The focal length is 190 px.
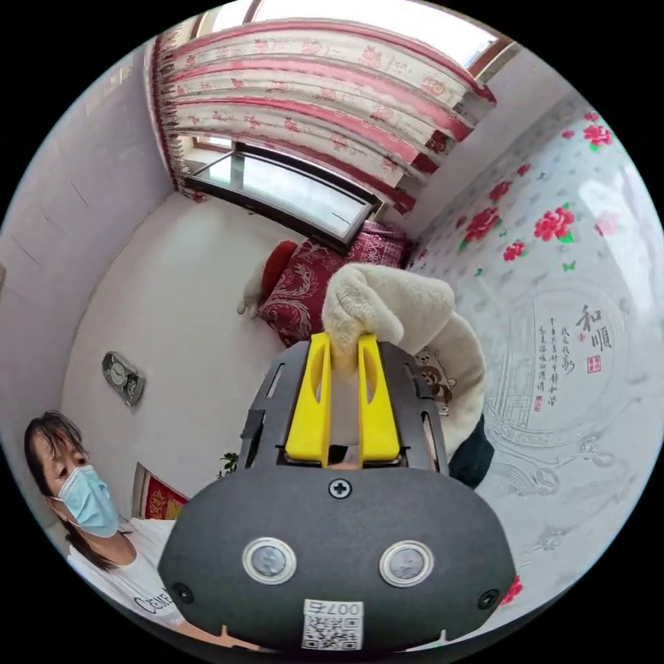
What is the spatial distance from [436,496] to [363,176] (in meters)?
1.271

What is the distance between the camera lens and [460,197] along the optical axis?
753 millimetres

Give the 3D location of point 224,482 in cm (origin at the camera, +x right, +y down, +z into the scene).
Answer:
(-3.4, 4.3, 4.4)

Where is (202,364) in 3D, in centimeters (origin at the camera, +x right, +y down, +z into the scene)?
(-89.3, 16.1, 112.6)

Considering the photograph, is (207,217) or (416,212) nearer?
(416,212)

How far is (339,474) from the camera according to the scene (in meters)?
0.048

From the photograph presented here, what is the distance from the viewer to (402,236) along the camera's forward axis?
1.136 meters

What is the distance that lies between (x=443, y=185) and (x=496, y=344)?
97.8 cm

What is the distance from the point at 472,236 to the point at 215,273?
165.0cm

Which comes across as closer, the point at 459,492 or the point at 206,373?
the point at 459,492

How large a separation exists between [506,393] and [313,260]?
102.5cm

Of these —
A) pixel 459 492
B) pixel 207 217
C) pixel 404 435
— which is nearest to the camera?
pixel 459 492

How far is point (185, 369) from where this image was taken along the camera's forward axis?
1.076m

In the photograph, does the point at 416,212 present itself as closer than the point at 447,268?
No

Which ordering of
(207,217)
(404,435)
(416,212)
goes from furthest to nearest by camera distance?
(207,217) → (416,212) → (404,435)

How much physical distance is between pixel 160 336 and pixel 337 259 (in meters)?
1.345

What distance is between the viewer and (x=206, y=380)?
1.112 meters

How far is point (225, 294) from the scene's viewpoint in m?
1.290

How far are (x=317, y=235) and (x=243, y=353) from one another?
0.889 m

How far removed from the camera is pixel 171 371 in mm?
1037

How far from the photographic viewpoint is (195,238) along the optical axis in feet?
4.366

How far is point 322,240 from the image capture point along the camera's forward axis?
3.361 feet

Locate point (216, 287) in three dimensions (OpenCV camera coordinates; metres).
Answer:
(-0.895, -0.399, 1.285)
